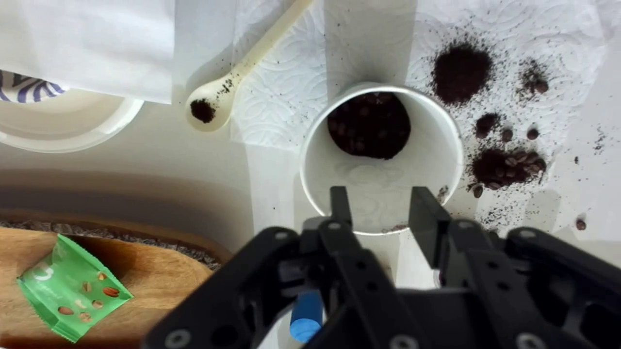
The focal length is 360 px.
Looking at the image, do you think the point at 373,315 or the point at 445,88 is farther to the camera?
the point at 445,88

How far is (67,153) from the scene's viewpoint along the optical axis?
0.32 meters

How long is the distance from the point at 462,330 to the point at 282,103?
0.792 ft

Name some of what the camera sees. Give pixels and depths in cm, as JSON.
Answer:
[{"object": "pale spoon", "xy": [213, 109], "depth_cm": 29.9}, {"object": "cup", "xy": [434, 145], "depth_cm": 22.2}]

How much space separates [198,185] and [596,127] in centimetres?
34.5

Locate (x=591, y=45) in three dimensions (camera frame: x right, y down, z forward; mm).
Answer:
(209, -98, 267)

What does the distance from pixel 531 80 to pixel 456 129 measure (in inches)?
5.73

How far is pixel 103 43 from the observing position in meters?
0.25

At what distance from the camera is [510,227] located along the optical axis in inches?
13.06

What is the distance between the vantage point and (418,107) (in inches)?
9.00

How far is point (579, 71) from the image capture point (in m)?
0.27

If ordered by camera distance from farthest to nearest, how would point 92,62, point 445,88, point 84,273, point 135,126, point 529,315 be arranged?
point 84,273, point 135,126, point 445,88, point 92,62, point 529,315

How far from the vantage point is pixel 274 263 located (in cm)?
10.7

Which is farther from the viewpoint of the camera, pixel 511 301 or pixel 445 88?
pixel 445 88

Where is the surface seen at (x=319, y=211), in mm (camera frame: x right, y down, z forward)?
(4, 20, 202)

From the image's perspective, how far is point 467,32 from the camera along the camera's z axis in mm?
268

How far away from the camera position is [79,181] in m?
0.34

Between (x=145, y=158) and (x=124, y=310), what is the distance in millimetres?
173
